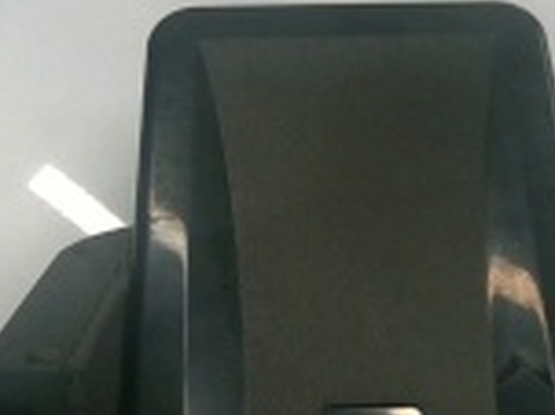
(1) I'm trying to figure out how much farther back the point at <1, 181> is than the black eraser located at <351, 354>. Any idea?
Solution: 2.0 inches
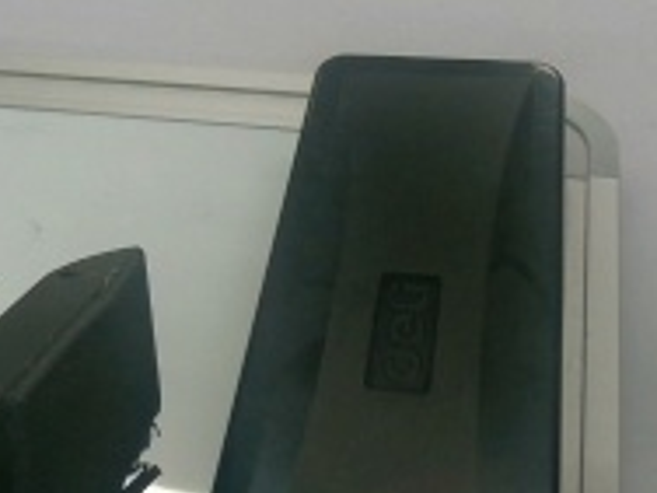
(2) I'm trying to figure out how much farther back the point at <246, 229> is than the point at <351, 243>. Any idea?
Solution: 1.6 inches
